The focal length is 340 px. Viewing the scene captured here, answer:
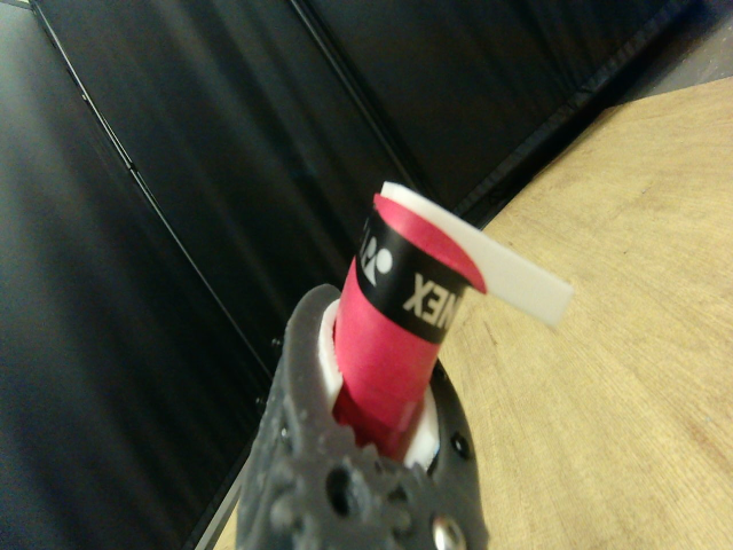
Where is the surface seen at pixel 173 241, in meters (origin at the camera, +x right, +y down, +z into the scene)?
(-0.305, -0.016, 0.588)

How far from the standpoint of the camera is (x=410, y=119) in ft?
1.740

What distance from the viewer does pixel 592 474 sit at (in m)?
0.193

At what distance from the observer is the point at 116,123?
0.561 m

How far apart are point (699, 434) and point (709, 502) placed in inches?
1.34

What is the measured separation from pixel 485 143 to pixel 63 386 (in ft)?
2.673

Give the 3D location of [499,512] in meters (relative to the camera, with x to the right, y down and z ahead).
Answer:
(0.100, 0.172, 0.219)

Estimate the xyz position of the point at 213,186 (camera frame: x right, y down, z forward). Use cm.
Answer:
(-22.7, -10.9, 56.8)

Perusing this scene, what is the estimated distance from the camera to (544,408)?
9.74 inches

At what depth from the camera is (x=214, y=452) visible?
2.094 ft

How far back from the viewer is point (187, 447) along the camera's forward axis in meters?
0.623

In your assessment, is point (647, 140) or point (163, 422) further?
point (163, 422)

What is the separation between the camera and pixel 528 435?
0.241m

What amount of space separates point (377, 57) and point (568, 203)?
0.344 meters

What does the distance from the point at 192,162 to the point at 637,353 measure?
60.5cm

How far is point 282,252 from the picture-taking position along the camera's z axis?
0.592 metres

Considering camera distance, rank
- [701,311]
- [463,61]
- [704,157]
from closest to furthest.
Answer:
[701,311] < [704,157] < [463,61]

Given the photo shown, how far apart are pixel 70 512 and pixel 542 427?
0.743 m

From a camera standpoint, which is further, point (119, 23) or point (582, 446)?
point (119, 23)

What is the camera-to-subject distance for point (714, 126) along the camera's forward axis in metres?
0.309

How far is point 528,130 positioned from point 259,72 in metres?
0.441

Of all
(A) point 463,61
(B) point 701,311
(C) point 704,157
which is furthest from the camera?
(A) point 463,61
